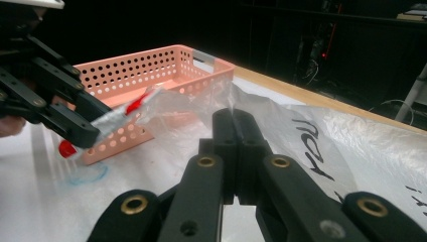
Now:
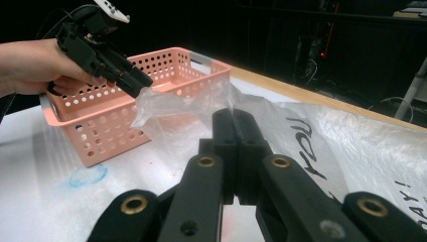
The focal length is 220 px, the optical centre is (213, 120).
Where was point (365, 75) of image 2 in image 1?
[366, 77]
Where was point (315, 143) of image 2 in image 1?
[322, 145]
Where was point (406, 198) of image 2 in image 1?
[419, 203]
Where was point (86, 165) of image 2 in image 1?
[85, 163]
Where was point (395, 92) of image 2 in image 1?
[396, 94]
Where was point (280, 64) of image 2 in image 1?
[281, 63]
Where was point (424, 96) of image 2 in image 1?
[424, 99]
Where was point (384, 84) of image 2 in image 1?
[385, 86]
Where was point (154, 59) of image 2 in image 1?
[156, 57]
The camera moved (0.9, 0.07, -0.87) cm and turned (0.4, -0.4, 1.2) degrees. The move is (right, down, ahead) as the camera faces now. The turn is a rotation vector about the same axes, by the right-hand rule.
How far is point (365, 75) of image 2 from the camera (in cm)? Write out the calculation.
Same point in image 1: (366, 77)
Lens distortion: small
With the camera's turn undone = (366, 77) rotated by (-0.4, 0.4, -1.2) degrees = (367, 75)
Disparity in x = 367 - 365 = 2 px, too small to triangulate
Estimated depth ≈ 164.1 cm
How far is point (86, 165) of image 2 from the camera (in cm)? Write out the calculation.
Same point in image 1: (85, 163)
Lens distortion: small
With the camera's turn undone = (85, 163) rotated by (-0.4, 0.4, -1.2) degrees = (88, 167)
Disparity in x = 88 - 86 = 2 px, too small to triangulate
Estimated depth ≈ 31.0 cm
